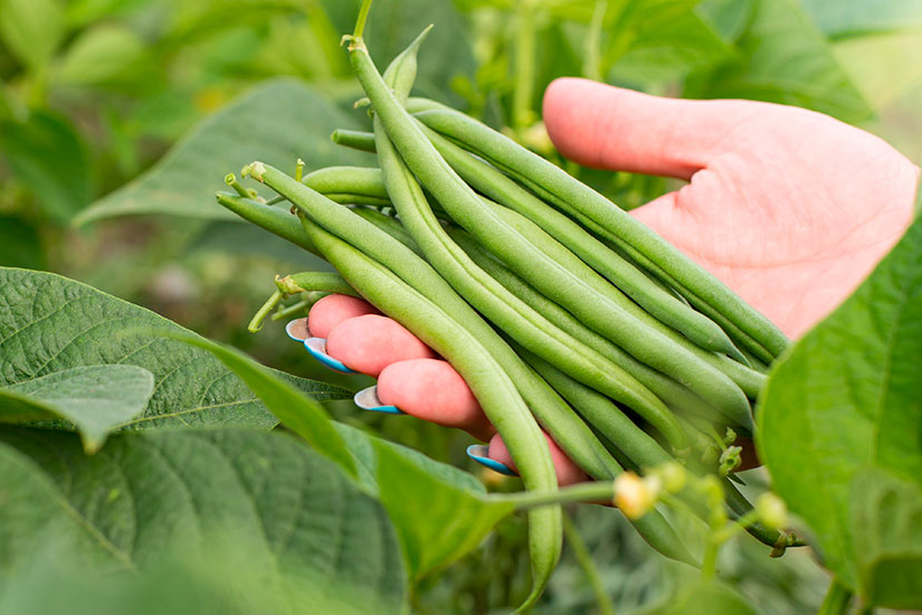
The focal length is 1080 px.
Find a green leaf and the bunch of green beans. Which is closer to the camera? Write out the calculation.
Green leaf: pixel (77, 337), depth ~ 24.4 cm
Bunch of green beans: pixel (529, 295), depth ~ 29.0 cm
Depths: 24.4 < 29.0
Closer to the camera: green leaf
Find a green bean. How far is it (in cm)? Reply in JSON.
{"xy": [531, 256], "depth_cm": 28.1}
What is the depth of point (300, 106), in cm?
41.6
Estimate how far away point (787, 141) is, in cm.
35.2
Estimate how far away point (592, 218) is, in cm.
29.4
